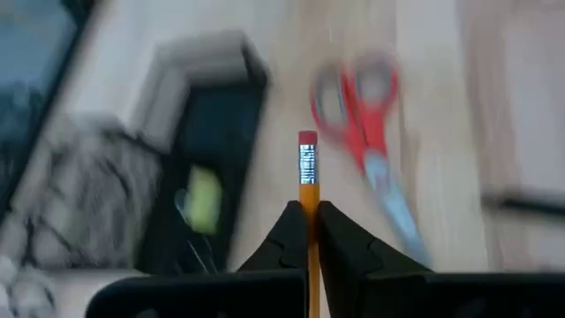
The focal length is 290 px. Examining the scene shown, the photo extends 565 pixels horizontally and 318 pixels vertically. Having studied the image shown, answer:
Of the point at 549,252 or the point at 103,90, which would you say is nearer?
the point at 549,252

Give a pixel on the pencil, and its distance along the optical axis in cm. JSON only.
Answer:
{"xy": [308, 180], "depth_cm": 9.9}

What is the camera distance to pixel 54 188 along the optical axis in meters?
0.353

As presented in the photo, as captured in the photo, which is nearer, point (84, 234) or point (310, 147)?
point (310, 147)

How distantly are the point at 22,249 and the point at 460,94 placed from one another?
0.479 m

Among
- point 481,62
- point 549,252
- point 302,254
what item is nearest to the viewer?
point 302,254

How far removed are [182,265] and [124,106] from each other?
0.752 feet

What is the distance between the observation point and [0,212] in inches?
14.81

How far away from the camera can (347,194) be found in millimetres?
213

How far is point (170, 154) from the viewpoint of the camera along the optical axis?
296 mm

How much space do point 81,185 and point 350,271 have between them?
37.2cm

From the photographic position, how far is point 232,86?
298 millimetres

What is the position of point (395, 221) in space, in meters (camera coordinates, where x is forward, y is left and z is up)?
(0.193, -0.075, -0.040)

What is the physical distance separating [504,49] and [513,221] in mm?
125

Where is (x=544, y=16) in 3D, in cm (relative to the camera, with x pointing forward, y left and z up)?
(20.3, -18.5, 10.4)

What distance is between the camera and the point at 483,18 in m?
0.220

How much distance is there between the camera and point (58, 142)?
386 millimetres

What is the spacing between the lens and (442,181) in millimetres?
191
